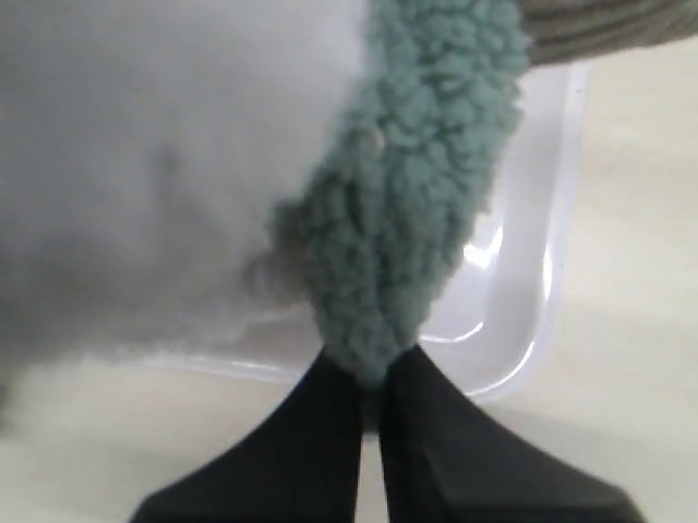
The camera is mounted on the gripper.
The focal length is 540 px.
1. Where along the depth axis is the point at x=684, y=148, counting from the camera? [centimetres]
around 19.2 cm
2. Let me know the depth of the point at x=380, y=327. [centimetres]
around 9.5 cm
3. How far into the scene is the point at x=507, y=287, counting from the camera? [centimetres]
around 18.4 cm
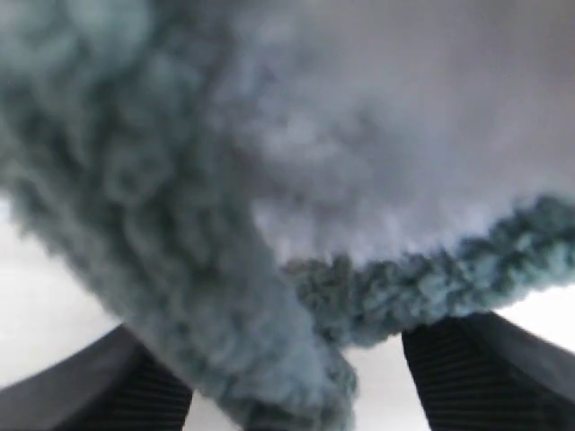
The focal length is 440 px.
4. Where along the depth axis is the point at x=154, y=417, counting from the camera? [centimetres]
around 8.1 cm
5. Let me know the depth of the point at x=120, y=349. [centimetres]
around 7.8 cm
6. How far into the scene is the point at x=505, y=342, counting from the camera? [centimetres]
around 7.6 cm
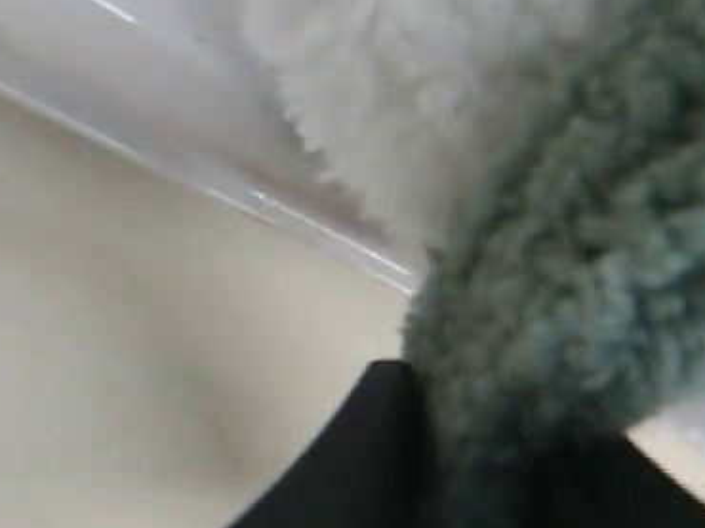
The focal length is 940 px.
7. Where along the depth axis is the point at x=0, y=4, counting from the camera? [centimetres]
around 15.7 cm
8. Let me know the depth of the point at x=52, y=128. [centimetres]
around 16.8 cm
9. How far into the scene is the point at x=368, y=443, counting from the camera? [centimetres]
around 9.4 cm
